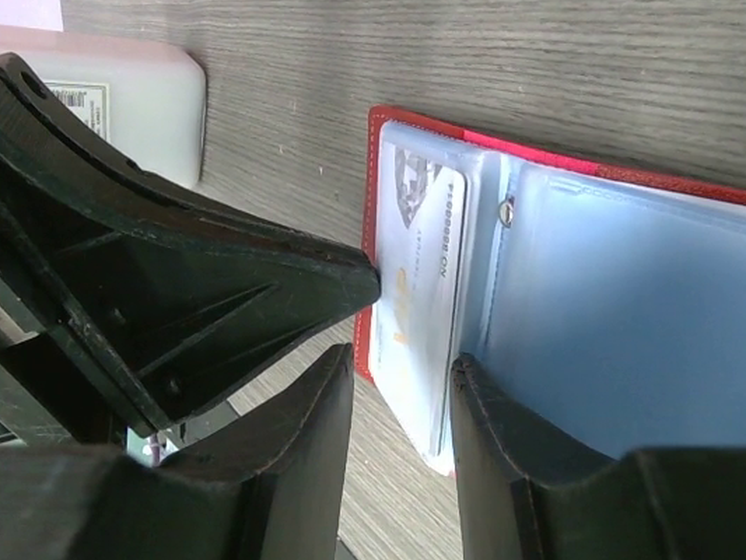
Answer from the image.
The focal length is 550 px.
Does the white bottle at (135, 90) appear somewhere other than right of the photo's centre?
yes
If I poke the white bottle at (135, 90) on its right side, will it slide toward the centre of the photo?
no
